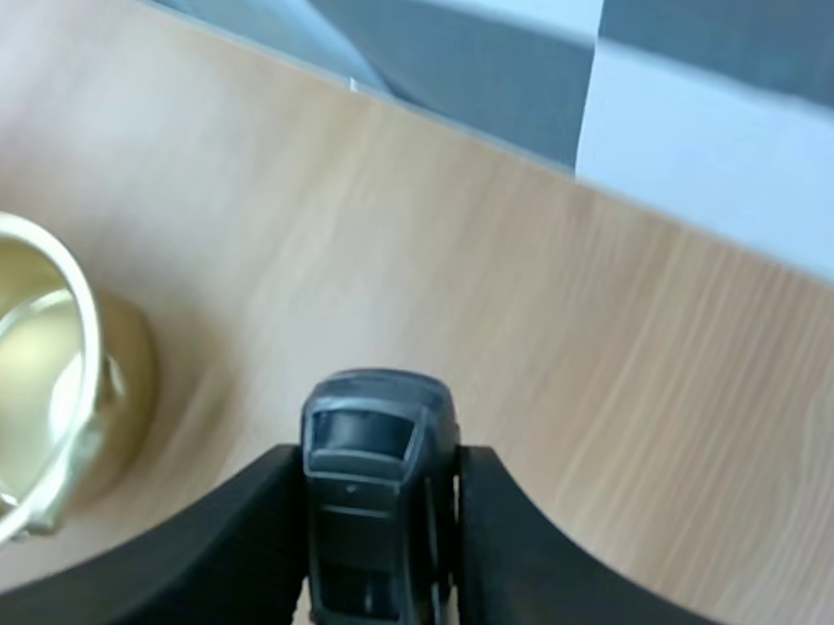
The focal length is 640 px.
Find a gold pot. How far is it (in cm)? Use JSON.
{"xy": [38, 363], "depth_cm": 36.4}
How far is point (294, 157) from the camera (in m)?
0.365
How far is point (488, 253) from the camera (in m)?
0.326
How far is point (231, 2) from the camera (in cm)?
44.2
